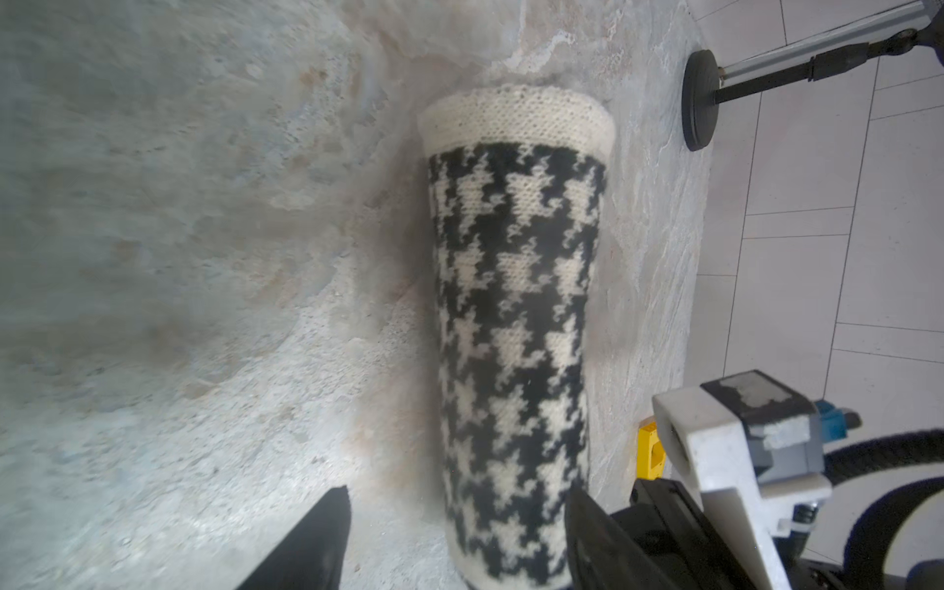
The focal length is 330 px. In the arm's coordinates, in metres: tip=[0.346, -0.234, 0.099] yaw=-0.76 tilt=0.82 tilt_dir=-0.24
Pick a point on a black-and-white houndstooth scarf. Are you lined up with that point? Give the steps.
Black-and-white houndstooth scarf: at (519, 144)
Spot straight below the gripper: (339, 404)
Error right in the picture: about 0.041 m
Error up in the picture: about 0.104 m
Picture right, in the arm's axes = (cos(yaw), sin(yaw)) = (cos(-0.76), sin(-0.76)) = (0.725, -0.689)
Picture up, in the arm's axes = (-sin(yaw), cos(yaw)) = (0.689, 0.725)
Move = error right * picture right + error up * picture up = 0.041 * (0.725, -0.689) + 0.104 * (0.689, 0.725) = (0.101, 0.047) m
New position = tip + move = (0.346, -0.234) + (0.101, 0.047) = (0.447, -0.187) m
Length of the move = sqrt(0.101^2 + 0.047^2) = 0.111 m
Lined up (within 0.02 m)? 0.111 >= 0.02, so no
